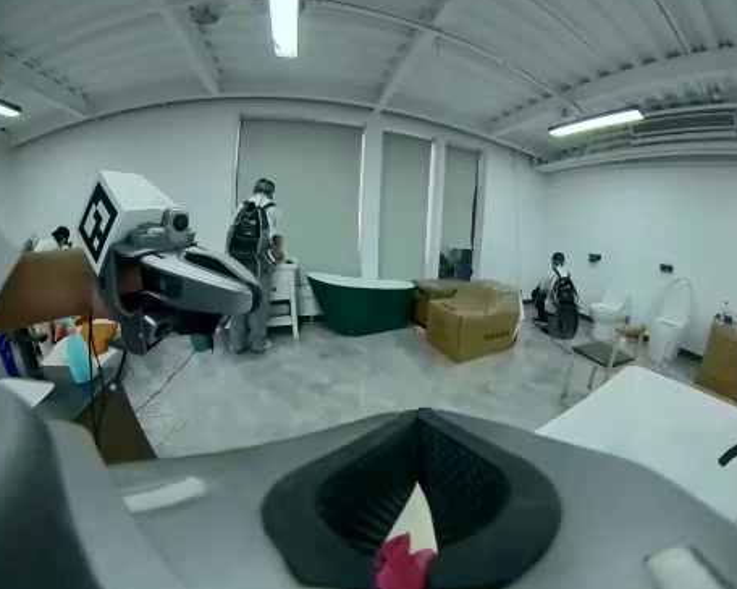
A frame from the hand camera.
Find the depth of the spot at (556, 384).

1.71 m.

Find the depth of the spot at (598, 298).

2.92 m.

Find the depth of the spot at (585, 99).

1.51 m.

